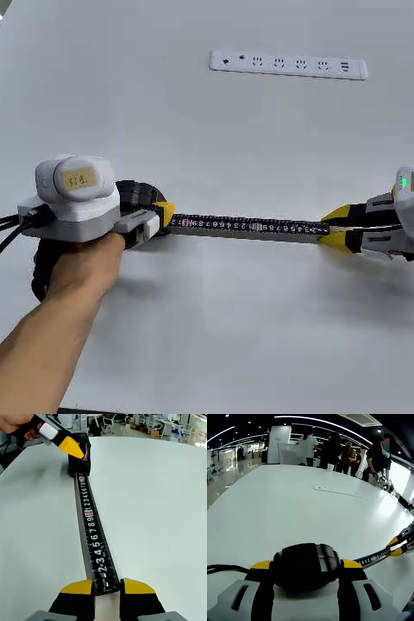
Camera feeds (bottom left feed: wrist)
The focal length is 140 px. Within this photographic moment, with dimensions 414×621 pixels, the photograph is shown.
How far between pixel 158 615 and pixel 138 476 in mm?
274

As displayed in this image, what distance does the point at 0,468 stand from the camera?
1.093ft

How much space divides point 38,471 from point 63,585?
0.285 meters

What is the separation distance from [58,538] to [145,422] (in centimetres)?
539.8

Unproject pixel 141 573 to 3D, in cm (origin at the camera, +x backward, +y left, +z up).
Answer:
(-13.9, -4.0, -6.1)

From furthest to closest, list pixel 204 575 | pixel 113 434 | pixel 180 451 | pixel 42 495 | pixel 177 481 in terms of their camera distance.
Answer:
pixel 113 434 > pixel 180 451 > pixel 177 481 > pixel 42 495 > pixel 204 575

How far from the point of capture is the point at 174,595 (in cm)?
11.8

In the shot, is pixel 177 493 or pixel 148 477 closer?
pixel 177 493

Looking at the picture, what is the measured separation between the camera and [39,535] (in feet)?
0.563

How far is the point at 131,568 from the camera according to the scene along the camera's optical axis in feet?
0.471

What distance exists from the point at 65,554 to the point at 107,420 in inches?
193.59

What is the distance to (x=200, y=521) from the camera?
195 mm

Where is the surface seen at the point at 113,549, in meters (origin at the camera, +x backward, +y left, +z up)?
(-0.161, -0.011, -0.037)

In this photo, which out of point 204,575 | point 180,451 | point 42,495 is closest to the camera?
point 204,575

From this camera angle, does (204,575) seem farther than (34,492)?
No

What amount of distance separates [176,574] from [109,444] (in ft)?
1.550

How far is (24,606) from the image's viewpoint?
10.5 cm

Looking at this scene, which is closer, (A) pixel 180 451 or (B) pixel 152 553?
(B) pixel 152 553

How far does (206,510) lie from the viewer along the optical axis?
215mm

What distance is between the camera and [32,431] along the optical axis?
0.703 feet

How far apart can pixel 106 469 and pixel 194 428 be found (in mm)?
6042

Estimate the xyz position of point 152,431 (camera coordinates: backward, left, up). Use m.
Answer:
(-3.693, -1.576, 2.746)

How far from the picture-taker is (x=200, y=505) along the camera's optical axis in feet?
0.736
